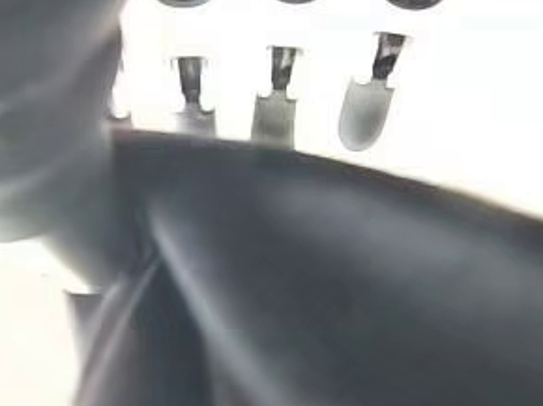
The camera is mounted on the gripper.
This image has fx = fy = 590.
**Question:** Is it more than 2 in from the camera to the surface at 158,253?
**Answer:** yes

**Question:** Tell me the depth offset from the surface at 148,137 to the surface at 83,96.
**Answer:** -1.2 in

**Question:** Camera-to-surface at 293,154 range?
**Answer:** 3.6 in

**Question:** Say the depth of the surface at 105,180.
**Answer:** 3.0 in

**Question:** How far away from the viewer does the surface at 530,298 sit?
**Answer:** 3.5 in

